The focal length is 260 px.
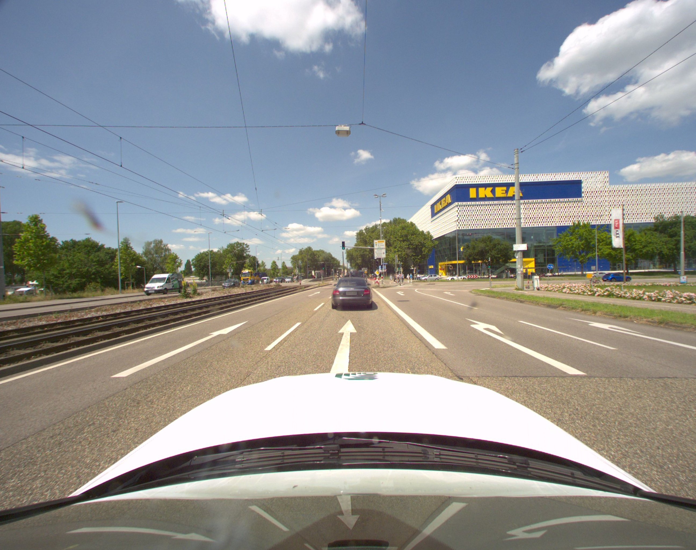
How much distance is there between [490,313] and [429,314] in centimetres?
250

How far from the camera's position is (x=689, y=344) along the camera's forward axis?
5346 mm

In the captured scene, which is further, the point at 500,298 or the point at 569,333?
the point at 500,298

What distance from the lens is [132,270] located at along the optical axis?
125 feet

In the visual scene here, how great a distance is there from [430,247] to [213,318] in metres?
71.5

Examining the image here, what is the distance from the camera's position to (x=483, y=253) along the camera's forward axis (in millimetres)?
65073

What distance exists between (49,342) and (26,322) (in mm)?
5470

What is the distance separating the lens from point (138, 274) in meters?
70.2

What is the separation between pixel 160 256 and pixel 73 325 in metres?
85.2

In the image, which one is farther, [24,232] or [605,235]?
[605,235]

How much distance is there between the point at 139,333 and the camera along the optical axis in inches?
317

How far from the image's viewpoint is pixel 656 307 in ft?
30.6

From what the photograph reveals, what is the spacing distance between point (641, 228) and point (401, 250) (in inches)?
2547

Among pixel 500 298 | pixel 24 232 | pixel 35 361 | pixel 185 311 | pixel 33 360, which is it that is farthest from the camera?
pixel 24 232

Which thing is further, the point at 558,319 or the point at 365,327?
the point at 558,319

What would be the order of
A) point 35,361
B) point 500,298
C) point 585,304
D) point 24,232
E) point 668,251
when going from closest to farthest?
point 35,361
point 585,304
point 500,298
point 24,232
point 668,251

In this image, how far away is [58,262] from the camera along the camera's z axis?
25948 mm

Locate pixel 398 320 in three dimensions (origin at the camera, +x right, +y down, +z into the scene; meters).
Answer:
(1.47, 1.51, 8.43)

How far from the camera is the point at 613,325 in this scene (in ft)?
24.6

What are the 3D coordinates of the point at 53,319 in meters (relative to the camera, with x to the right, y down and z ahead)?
(-12.62, 1.91, 10.97)

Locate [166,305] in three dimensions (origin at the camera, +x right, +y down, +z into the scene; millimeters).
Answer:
(-11407, 1929, 15901)

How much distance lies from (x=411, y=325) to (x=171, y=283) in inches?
1385

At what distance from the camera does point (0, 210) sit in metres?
21.7
